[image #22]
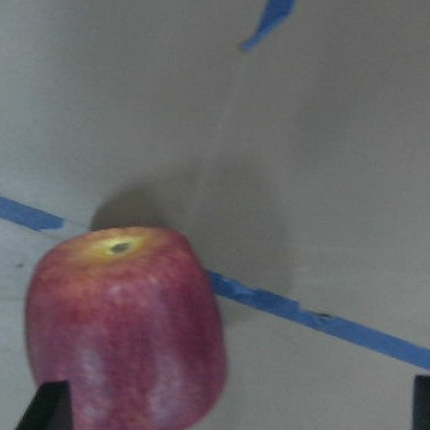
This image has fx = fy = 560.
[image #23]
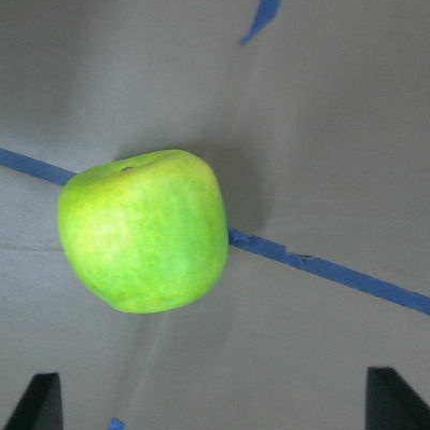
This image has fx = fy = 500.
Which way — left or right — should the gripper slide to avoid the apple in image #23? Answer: right
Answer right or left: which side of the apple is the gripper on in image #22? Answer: right
